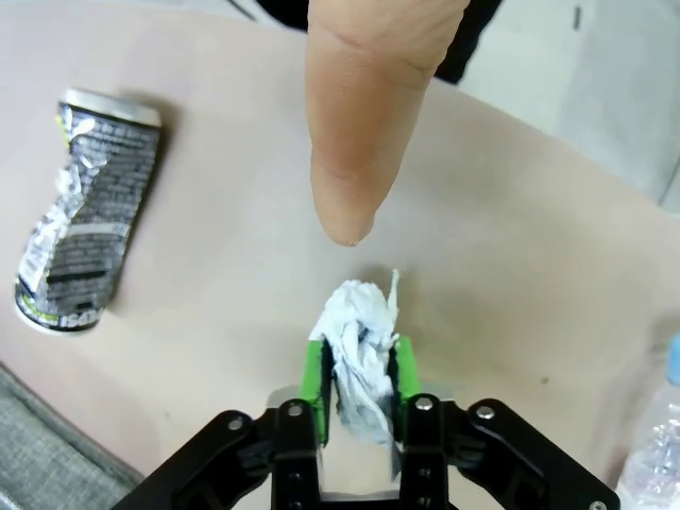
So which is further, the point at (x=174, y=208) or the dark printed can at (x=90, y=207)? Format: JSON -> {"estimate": "point at (x=174, y=208)"}
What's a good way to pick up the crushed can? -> Grip it gently around its middle and watch for sharp creased edges.
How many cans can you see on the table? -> One
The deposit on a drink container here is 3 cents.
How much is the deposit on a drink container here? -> 3 cents
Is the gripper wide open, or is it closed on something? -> Closed on something
